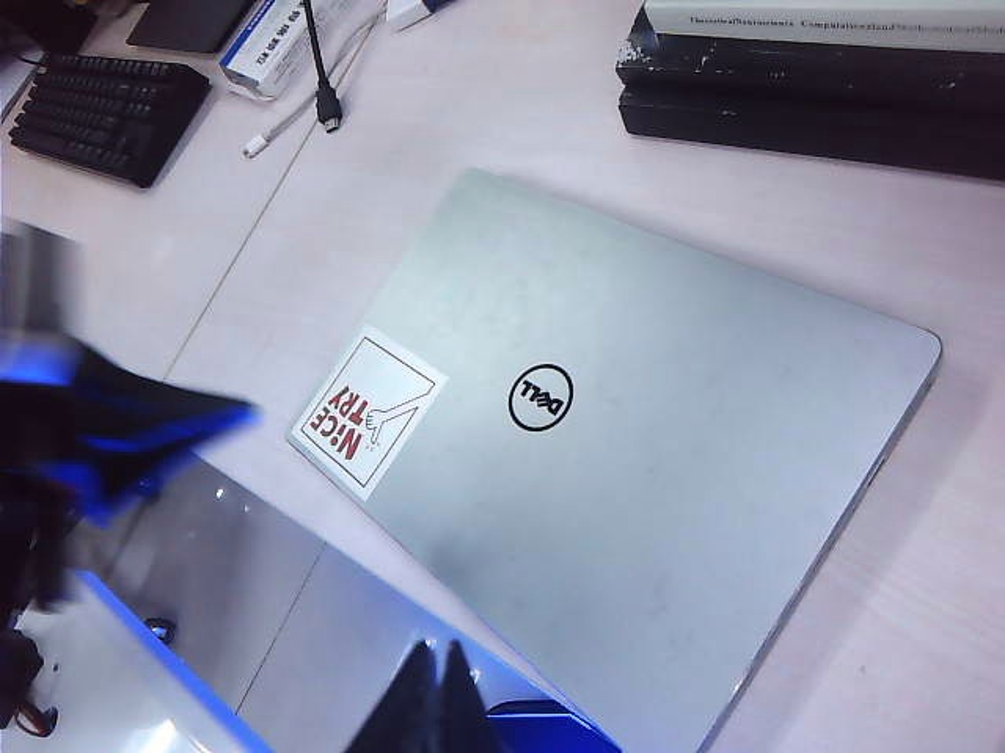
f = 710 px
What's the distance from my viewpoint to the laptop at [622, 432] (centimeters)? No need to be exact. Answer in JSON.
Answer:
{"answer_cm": 37}
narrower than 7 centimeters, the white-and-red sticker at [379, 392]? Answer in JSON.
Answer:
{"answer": false}
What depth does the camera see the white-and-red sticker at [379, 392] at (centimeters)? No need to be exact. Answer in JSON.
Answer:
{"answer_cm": 46}
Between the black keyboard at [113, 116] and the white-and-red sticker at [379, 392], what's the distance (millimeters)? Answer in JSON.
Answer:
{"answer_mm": 555}
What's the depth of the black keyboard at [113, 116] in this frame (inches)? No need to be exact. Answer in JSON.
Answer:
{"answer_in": 31}
